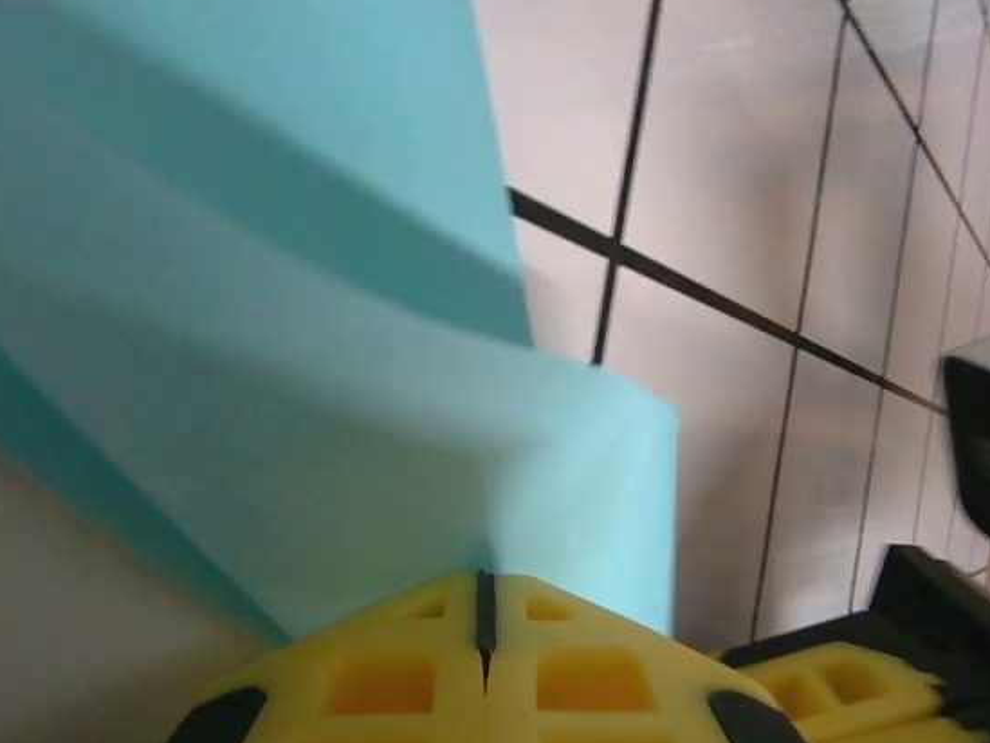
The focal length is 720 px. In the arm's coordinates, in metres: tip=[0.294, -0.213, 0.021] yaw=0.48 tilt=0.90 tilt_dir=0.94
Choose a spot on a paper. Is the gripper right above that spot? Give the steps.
Paper: pixel (264, 329)
Where the gripper would land: (421, 583)
Offset right in the picture ≈ -0.024 m
Offset up in the picture ≈ 0.038 m
Picture right, in the arm's axes = (cos(yaw), sin(yaw)) = (cos(0.48), sin(0.48)) = (0.887, 0.462)
Picture up, in the arm's axes = (-sin(yaw), cos(yaw)) = (-0.462, 0.887)
Move = offset right × picture right + offset up × picture up = -0.024 × (0.887, 0.462) + 0.038 × (-0.462, 0.887) = (-0.039, 0.023) m
Target = tip + move = (0.294, -0.213) + (-0.039, 0.023) = (0.255, -0.190) m
Length of the move = √((-0.039)² + 0.023²) = 0.045 m
Lined up (within 0.02 m)? 0.045 ≥ 0.02, so no
